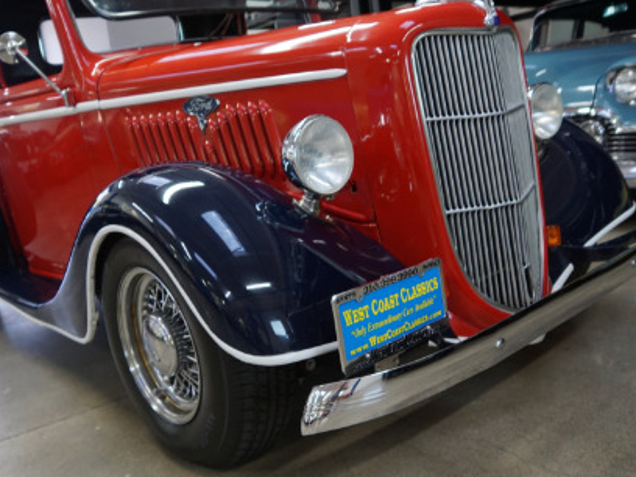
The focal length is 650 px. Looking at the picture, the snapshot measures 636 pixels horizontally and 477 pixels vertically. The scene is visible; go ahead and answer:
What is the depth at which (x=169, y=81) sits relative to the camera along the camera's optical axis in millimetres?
2266

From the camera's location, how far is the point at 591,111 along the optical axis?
4238 mm

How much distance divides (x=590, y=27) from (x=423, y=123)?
411 cm

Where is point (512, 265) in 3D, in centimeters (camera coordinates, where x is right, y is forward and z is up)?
(62, 210, -9)

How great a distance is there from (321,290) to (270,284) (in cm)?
13

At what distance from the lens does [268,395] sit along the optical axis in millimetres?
1735

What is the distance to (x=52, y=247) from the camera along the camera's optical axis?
3082mm

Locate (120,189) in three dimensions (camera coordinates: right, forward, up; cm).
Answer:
(-60, 194, 15)

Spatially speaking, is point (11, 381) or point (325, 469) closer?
point (325, 469)

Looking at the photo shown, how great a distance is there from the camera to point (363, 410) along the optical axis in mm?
1502

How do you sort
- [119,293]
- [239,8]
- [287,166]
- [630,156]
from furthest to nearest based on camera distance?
[630,156], [239,8], [119,293], [287,166]

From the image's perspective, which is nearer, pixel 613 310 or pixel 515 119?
pixel 515 119

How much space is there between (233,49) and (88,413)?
1451 mm

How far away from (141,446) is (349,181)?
1.12 metres

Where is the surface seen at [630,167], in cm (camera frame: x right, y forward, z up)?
(189, 403, 43)

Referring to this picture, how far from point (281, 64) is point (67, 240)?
148 centimetres

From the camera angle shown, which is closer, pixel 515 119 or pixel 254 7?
pixel 515 119

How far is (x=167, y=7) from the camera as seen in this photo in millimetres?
2624

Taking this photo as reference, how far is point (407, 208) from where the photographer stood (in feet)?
6.17

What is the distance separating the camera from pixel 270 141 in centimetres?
209

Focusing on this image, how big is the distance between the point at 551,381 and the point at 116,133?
186cm

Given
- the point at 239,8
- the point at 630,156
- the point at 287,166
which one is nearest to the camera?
the point at 287,166

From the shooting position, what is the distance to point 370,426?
2142mm
